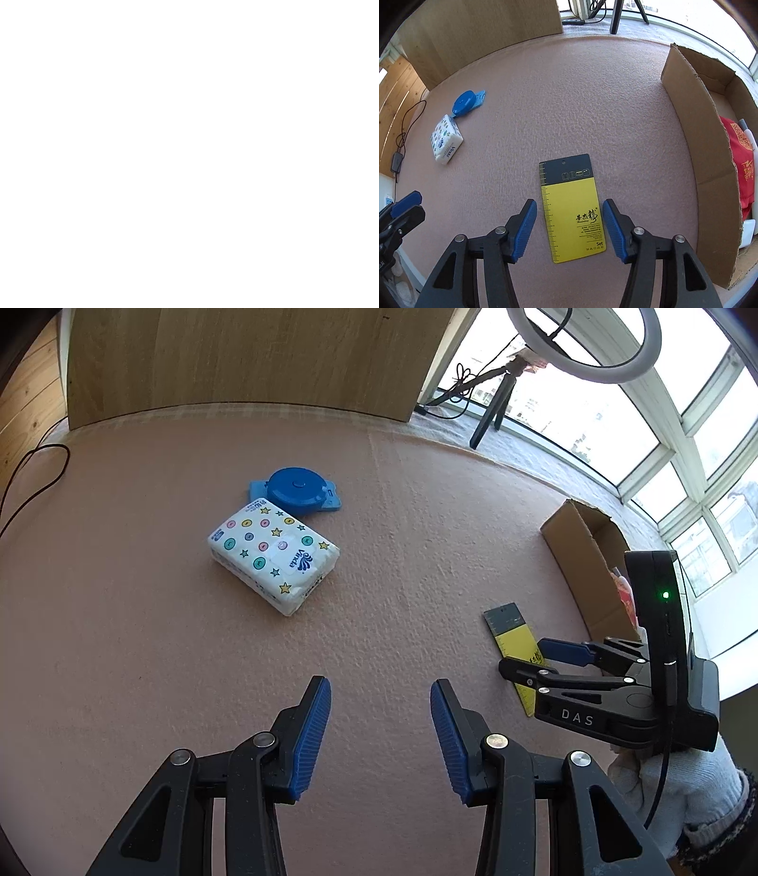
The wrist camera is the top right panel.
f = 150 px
> Please work out how wide the flat card at (571, 208) is. Give it in inches.
2.0
> What's the depth of the flat card at (571, 208) in this frame? Give it in inches.
4.9
